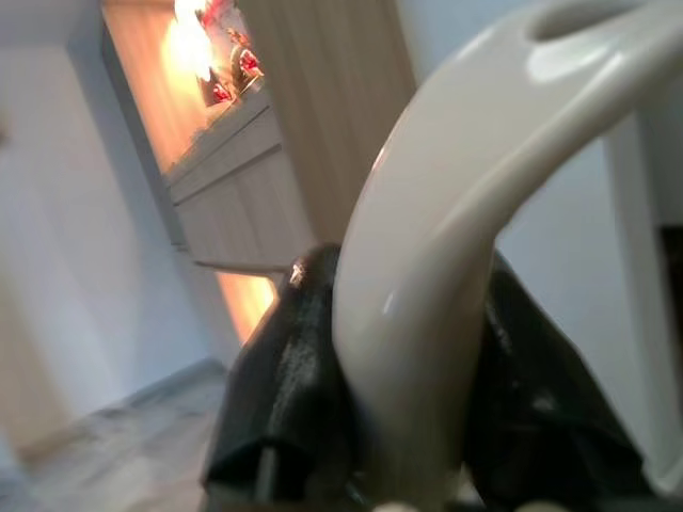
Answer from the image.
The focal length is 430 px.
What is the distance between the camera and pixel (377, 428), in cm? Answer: 6 cm.
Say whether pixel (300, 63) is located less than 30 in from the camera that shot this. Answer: No.
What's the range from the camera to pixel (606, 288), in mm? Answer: 924 mm.
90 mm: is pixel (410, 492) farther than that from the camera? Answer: No.
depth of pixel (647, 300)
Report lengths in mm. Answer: 932 mm.
